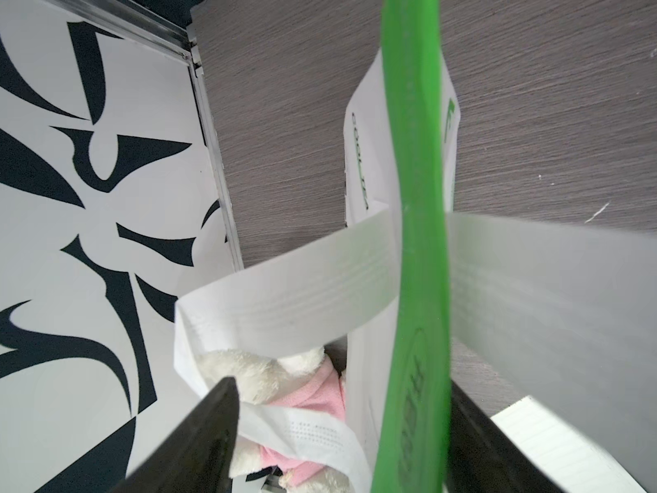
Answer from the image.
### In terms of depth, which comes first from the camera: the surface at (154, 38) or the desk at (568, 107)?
the desk at (568, 107)

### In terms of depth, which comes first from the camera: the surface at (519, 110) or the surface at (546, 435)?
the surface at (519, 110)

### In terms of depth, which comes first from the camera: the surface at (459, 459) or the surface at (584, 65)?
the surface at (459, 459)

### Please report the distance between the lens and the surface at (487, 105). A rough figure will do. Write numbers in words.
twenty-six centimetres

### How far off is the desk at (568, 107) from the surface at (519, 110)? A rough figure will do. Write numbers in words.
four centimetres

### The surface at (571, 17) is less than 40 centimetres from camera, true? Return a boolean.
true

